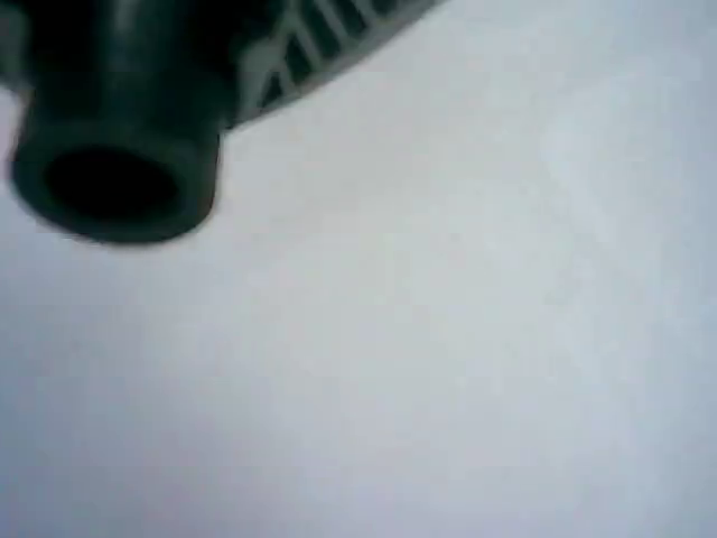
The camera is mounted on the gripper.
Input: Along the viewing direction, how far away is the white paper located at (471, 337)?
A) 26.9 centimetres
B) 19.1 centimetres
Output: B)
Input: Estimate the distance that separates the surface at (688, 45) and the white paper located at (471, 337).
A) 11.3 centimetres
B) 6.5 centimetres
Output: A)
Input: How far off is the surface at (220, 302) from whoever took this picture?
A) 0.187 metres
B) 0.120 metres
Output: A)
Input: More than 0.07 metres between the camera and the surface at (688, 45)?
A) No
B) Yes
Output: B)
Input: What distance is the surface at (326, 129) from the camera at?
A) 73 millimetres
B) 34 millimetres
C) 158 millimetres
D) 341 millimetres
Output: C)
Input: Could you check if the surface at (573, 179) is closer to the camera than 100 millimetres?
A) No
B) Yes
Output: A)
